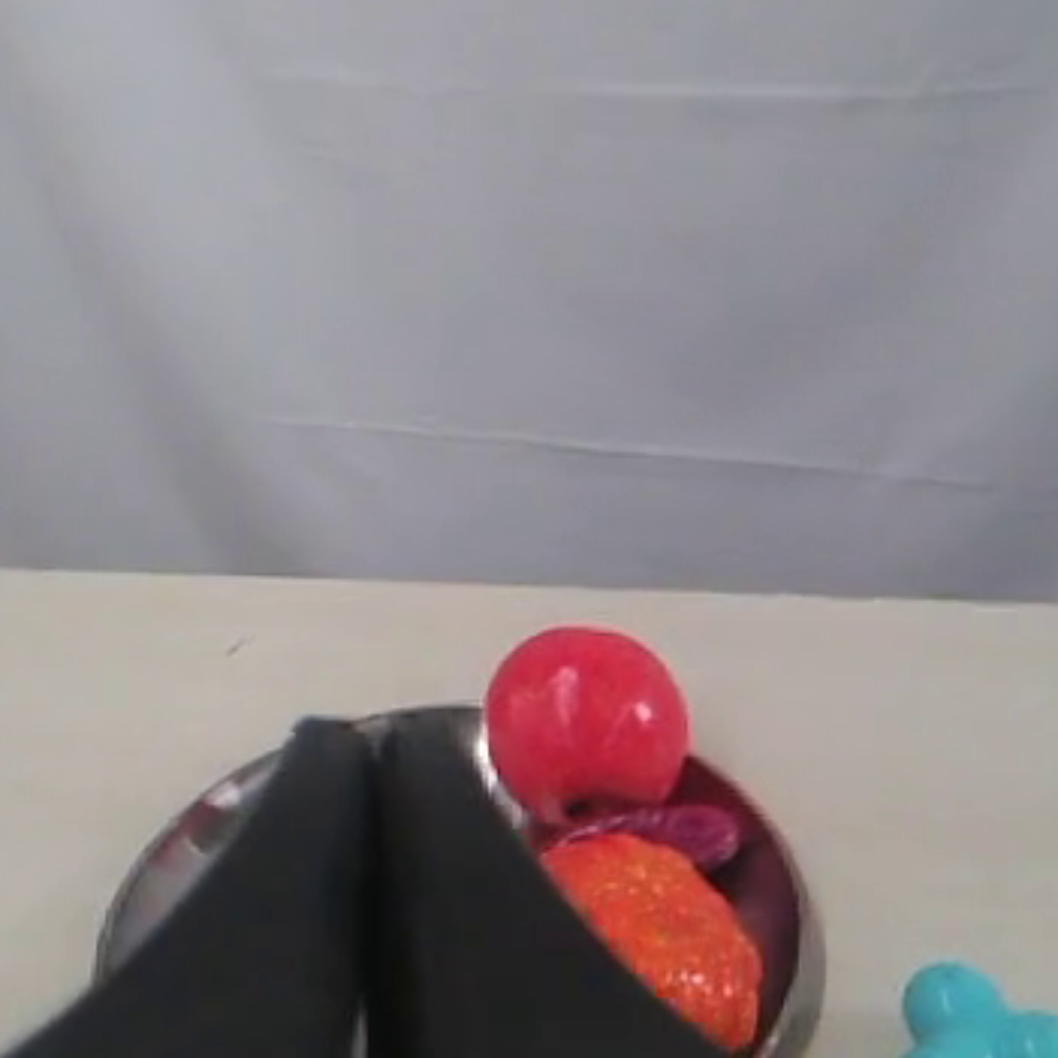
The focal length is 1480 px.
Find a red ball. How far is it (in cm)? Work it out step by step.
Position in the image: (589, 724)
Endpoints: (490, 737), (682, 700)
Size in pixels = sqrt((682 - 490)^2 + (737 - 700)^2) = 196 px
True size: about 7.8 cm
Distance = focal length * true size / size in pixels = 1480 * 7.8 / 196 = 58.9 cm
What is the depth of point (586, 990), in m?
0.078
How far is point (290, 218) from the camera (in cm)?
118.4
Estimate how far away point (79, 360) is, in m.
1.307
